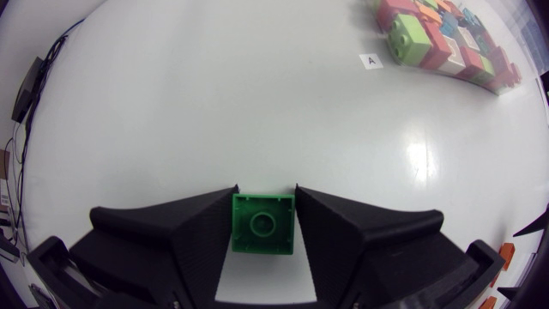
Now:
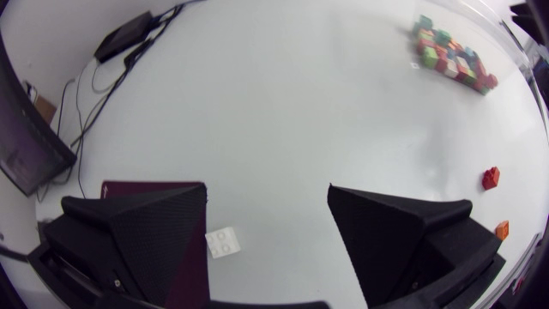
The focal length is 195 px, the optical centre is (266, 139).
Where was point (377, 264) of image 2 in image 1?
on the gripper
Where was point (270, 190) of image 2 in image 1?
out of view
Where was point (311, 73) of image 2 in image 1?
[124, 148]
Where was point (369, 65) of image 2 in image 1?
[238, 94]
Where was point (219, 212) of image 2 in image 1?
out of view
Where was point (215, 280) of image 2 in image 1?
out of view
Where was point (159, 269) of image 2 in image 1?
on the gripper
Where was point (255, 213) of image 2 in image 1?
out of view
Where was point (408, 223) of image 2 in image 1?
on the gripper
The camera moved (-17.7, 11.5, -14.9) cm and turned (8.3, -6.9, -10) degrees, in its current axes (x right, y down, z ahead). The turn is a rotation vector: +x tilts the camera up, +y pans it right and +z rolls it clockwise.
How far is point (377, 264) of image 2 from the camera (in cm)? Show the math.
Same point in image 1: it moves with the camera, so can't triangulate
Depth ≈ 5.4 cm
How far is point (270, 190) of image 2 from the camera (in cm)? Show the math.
Same point in image 1: out of view, so can't triangulate
Depth ≈ 23.4 cm
